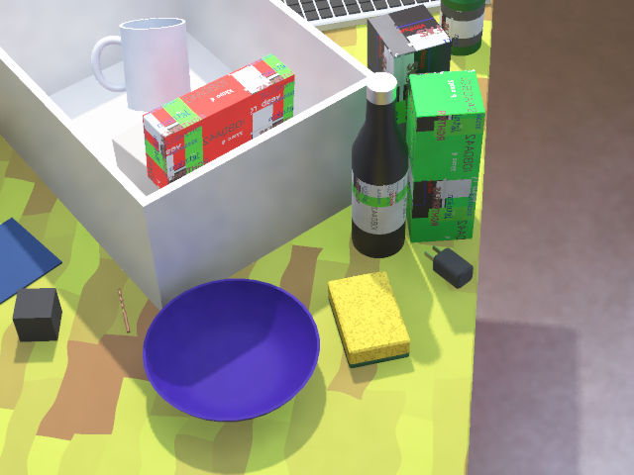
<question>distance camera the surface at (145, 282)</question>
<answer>1.30 metres</answer>
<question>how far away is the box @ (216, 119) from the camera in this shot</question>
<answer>1.27 metres</answer>
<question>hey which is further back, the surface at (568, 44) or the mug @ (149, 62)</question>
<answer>The surface at (568, 44)</answer>
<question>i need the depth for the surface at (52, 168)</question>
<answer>1.38 metres</answer>
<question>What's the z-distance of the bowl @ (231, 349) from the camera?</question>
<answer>1.26 metres</answer>
